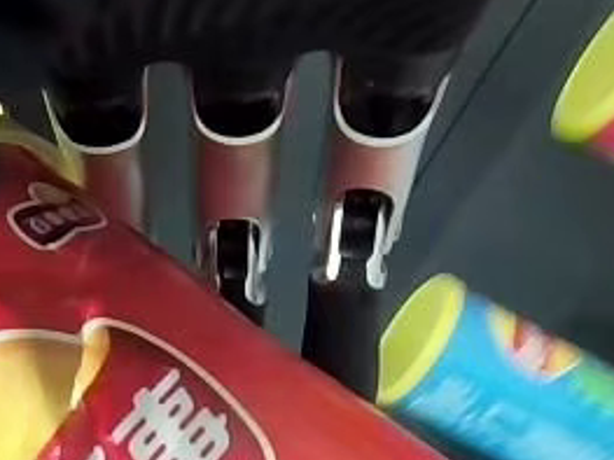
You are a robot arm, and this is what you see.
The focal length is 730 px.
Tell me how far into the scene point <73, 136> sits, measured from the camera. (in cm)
12.3
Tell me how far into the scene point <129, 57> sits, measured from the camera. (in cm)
10.4
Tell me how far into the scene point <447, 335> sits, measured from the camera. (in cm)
35.4
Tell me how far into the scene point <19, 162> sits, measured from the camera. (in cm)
11.5
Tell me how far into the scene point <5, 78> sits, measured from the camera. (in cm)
6.3
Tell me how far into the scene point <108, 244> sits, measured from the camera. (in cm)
10.7
